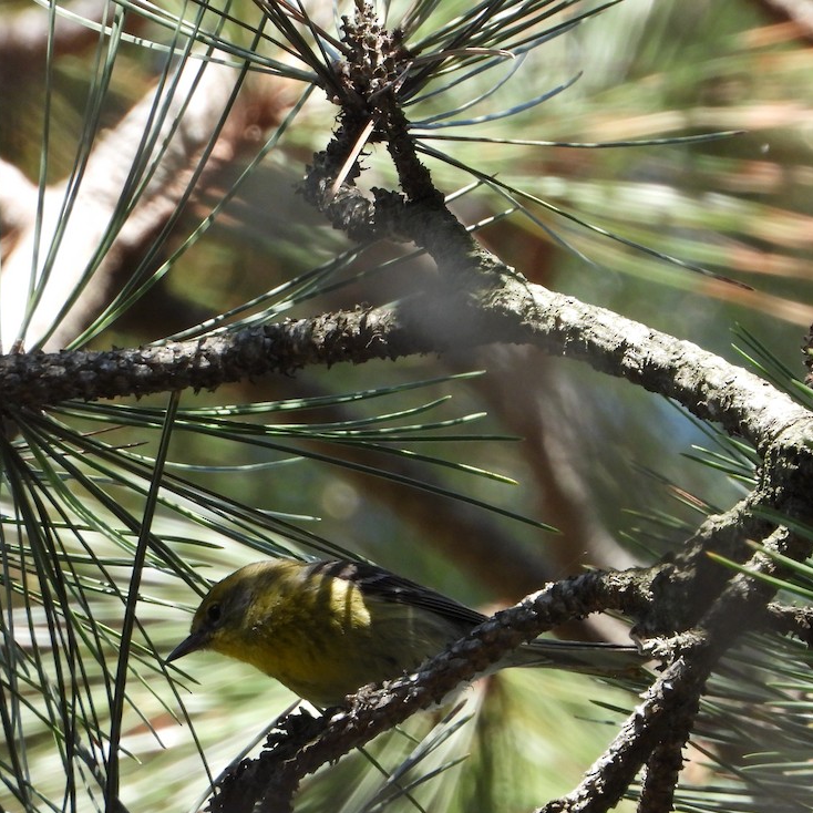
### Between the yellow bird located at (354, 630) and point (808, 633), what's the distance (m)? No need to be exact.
~0.19 m

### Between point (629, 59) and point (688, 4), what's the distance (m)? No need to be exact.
~0.04 m

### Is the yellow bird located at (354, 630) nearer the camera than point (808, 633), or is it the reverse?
Point (808, 633)

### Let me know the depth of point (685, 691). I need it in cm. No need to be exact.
~28 cm

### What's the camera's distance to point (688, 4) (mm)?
~550 mm

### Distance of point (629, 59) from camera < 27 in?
Yes

